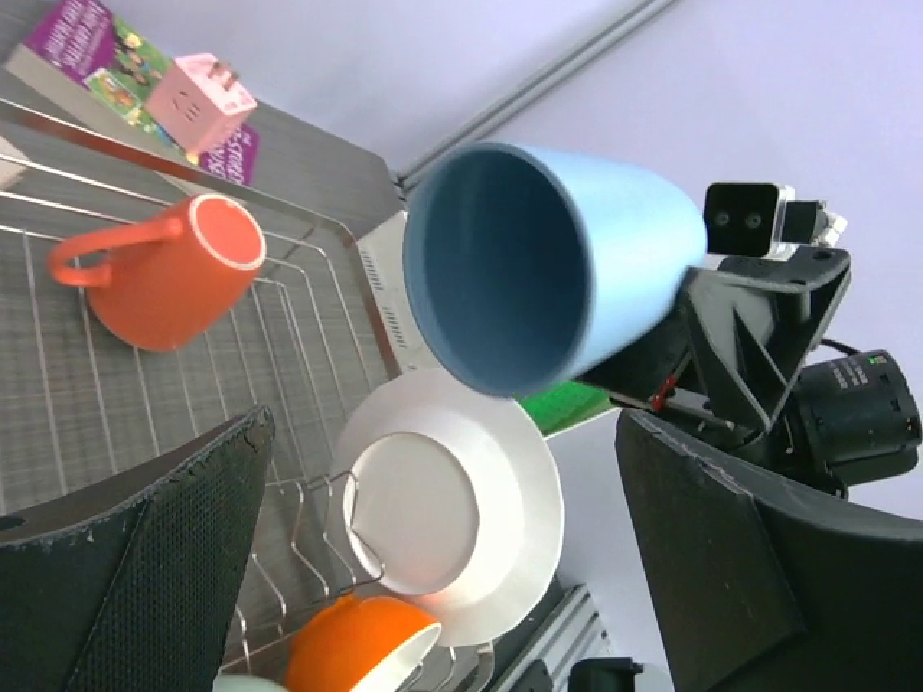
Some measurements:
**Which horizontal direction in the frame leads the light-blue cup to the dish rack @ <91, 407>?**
Left.

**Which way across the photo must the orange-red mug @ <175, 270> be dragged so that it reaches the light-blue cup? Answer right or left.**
Right.

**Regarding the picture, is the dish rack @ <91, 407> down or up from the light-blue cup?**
Down.

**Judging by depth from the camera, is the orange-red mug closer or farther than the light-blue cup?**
Farther.

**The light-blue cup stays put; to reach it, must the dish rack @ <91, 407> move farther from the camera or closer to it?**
Closer.

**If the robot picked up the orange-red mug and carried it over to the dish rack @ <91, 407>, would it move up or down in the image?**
Down.

